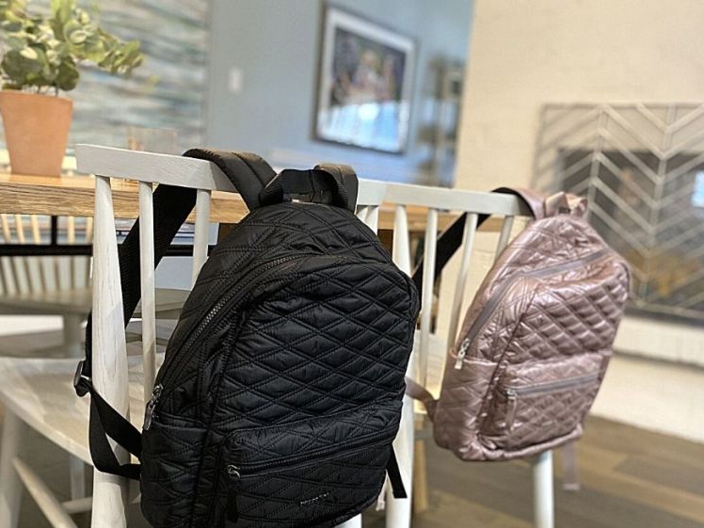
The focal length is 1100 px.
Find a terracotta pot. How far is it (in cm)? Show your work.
Location: (35, 131)
Opposite edges: (26, 92), (45, 174)
Apparent size = sqrt((45 - 26)**2 + (174 - 92)**2) = 84 px
True size ~ 12.9 cm
Distance from the camera = focal length * true size / apparent size = 1100 * 12.9 / 84 = 168.9 cm
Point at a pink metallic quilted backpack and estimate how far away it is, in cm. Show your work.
Location: (532, 337)
Opposite edges: (479, 458), (585, 200)
Apparent size = sqrt((585 - 479)**2 + (458 - 200)**2) = 279 px
True size ~ 38.2 cm
Distance from the camera = focal length * true size / apparent size = 1100 * 38.2 / 279 = 150.6 cm
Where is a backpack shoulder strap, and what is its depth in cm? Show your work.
Location: (163, 238)
Opposite edges: (93, 460), (217, 152)
Apparent size = sqrt((217 - 93)**2 + (460 - 152)**2) = 332 px
True size ~ 37.0 cm
Distance from the camera = focal length * true size / apparent size = 1100 * 37.0 / 332 = 122.6 cm
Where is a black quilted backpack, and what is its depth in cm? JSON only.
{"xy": [266, 369], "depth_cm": 116.0}
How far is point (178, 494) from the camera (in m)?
1.18
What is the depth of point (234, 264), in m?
1.15
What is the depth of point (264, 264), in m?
1.14
